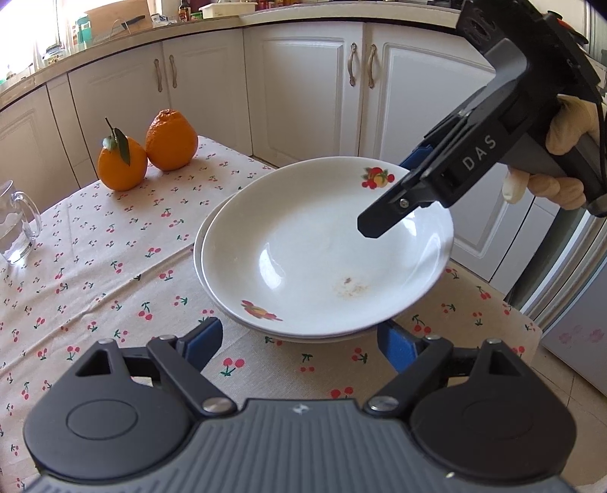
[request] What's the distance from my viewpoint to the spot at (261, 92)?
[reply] 42.7 in
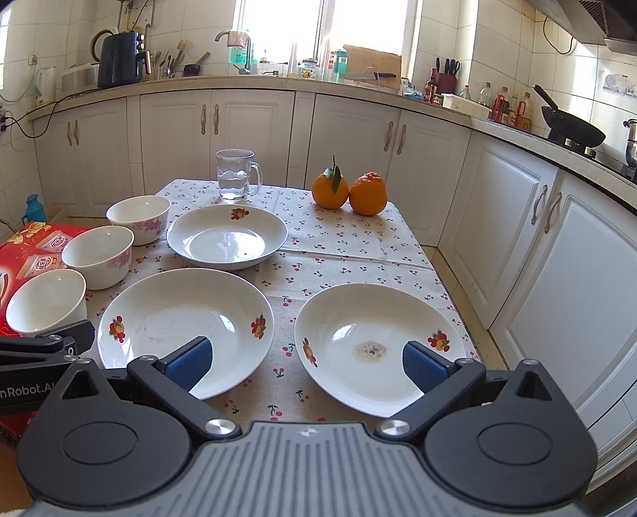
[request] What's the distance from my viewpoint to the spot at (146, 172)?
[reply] 50.3 in
